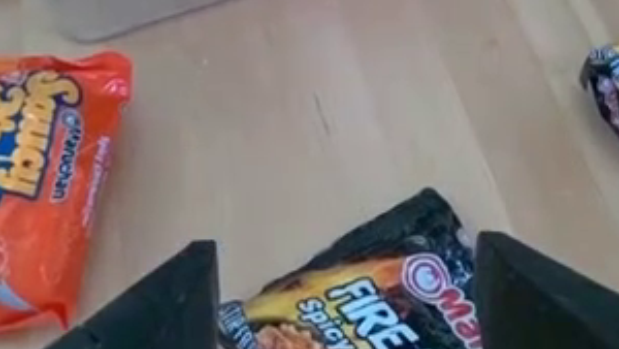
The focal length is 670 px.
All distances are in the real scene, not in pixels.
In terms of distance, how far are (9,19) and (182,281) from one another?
0.357m

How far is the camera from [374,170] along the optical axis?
332 millimetres

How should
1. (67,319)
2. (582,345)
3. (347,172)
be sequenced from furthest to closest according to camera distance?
1. (347,172)
2. (67,319)
3. (582,345)

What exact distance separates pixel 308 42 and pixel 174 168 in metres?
0.103

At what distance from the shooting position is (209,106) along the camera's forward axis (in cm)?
35.2

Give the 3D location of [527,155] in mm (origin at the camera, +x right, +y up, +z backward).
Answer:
(105, 9, -332)

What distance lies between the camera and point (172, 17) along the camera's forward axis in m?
0.381

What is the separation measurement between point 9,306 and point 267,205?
0.124 m

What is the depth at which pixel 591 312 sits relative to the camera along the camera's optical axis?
0.079 meters

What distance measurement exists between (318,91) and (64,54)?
14.7cm

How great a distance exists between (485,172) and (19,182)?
0.220 m

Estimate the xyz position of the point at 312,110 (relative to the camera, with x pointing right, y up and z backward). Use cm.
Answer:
(0.1, 3.3, -35.0)

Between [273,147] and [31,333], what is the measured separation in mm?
143

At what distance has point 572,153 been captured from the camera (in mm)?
332

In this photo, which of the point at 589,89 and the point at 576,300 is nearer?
the point at 576,300

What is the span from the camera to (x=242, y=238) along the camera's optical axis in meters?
0.317

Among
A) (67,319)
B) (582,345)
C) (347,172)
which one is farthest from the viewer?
(347,172)

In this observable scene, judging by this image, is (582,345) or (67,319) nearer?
(582,345)

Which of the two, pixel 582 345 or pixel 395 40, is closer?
pixel 582 345

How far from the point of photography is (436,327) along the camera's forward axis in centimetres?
26.8

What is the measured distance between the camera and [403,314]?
0.889 feet

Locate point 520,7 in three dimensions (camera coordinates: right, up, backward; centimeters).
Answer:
(11.7, 9.3, -37.7)

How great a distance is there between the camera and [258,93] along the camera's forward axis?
35.5 centimetres
